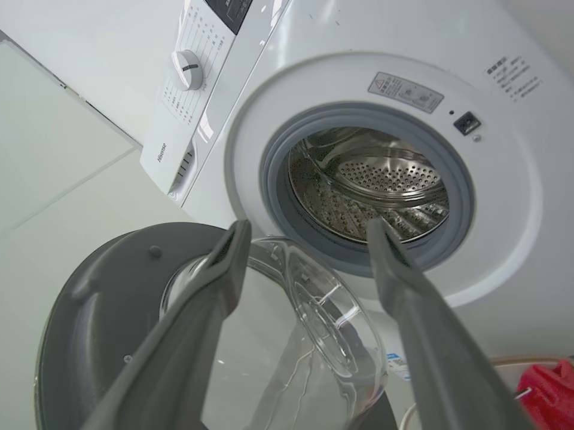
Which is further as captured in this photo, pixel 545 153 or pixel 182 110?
pixel 182 110

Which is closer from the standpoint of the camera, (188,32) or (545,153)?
(545,153)

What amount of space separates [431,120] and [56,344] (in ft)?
1.503

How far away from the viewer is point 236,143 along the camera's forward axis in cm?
49.5

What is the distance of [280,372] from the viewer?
1.070 feet

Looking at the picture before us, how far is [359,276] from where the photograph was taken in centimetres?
59.1

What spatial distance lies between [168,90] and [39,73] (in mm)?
1543

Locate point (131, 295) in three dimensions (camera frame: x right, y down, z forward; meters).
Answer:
(-0.166, 0.087, 0.325)

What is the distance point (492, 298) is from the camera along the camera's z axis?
0.461 metres

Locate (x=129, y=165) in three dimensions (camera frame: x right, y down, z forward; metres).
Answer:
(-0.754, -0.240, 1.451)

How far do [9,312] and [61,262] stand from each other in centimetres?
21.2

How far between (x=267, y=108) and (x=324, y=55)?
12.0 cm

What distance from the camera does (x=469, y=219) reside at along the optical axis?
408mm

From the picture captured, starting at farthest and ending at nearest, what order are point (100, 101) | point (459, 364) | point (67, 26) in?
1. point (100, 101)
2. point (67, 26)
3. point (459, 364)

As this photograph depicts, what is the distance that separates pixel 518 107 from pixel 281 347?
0.363m

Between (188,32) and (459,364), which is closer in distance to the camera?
(459,364)

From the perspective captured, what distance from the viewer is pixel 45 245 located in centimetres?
108.3

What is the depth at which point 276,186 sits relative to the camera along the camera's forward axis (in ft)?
1.739

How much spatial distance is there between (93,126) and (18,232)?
0.651 meters

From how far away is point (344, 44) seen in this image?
316 mm

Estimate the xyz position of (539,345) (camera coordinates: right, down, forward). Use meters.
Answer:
(0.447, 0.233, 0.487)

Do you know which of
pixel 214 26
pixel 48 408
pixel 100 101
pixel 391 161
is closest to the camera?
pixel 48 408

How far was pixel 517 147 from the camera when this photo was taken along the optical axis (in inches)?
12.41
